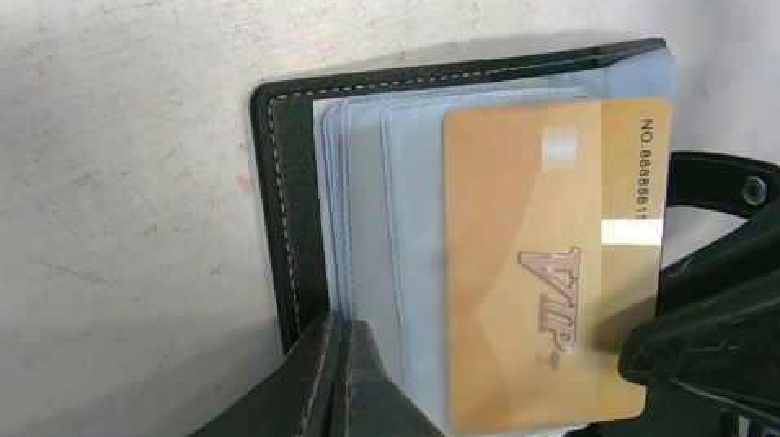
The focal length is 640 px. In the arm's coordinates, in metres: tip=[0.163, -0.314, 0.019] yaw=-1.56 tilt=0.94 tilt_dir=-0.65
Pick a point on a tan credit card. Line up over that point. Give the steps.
Tan credit card: pixel (555, 186)
Going straight down, the gripper lands at: (325, 326)
Error right in the image ≈ 0.044 m
Error up in the image ≈ 0.033 m
Image right, in the arm's axes = (cos(yaw), sin(yaw)) = (cos(-1.56), sin(-1.56)) = (0.011, -1.000)
Image up, in the arm's axes = (-sin(yaw), cos(yaw)) = (1.000, 0.011)
Move = error right × image right + error up × image up = 0.044 × (0.011, -1.000) + 0.033 × (1.000, 0.011) = (0.033, -0.044) m
Goal = tip + move = (0.163, -0.314) + (0.033, -0.044) = (0.196, -0.358) m
Distance to move = √(0.033² + (-0.044)²) = 0.055 m
Lined up before moving (within 0.02 m)? 0.055 ≥ 0.02, so no
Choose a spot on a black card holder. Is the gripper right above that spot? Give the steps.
Black card holder: pixel (279, 105)
Going straight down, the gripper lands at: (325, 326)
Error right in the image ≈ -0.013 m
Error up in the image ≈ 0.051 m
Image right, in the arm's axes = (cos(yaw), sin(yaw)) = (cos(-1.56), sin(-1.56)) = (0.011, -1.000)
Image up, in the arm's axes = (-sin(yaw), cos(yaw)) = (1.000, 0.011)
Move = error right × image right + error up × image up = -0.013 × (0.011, -1.000) + 0.051 × (1.000, 0.011) = (0.051, 0.014) m
Goal = tip + move = (0.163, -0.314) + (0.051, 0.014) = (0.214, -0.300) m
Distance to move = √(0.051² + 0.014²) = 0.053 m
Lined up (within 0.02 m)? 0.053 ≥ 0.02, so no
